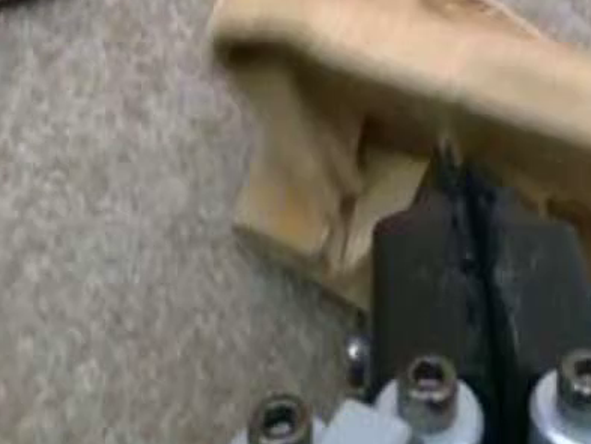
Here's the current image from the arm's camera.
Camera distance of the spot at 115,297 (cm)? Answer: About 17.4 cm
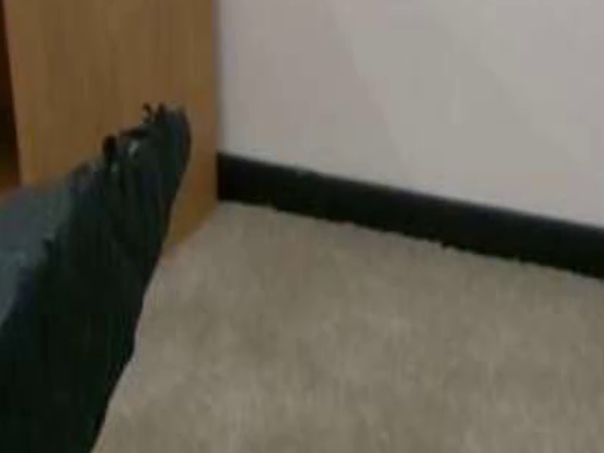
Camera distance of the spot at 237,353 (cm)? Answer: About 75.5 cm
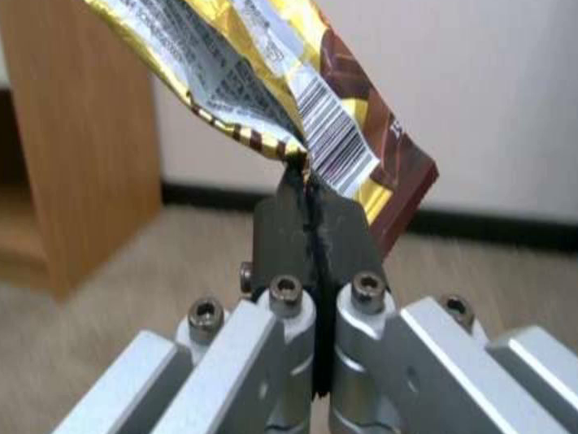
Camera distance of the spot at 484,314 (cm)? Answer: About 61.2 cm
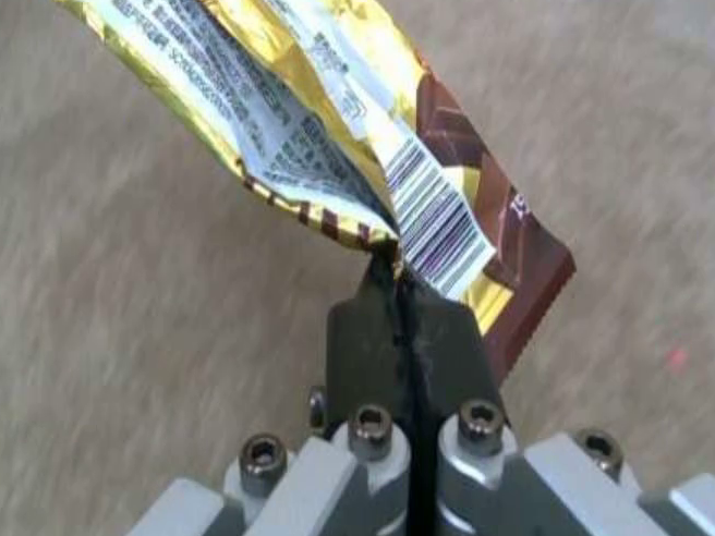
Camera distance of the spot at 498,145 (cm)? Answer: About 28.3 cm
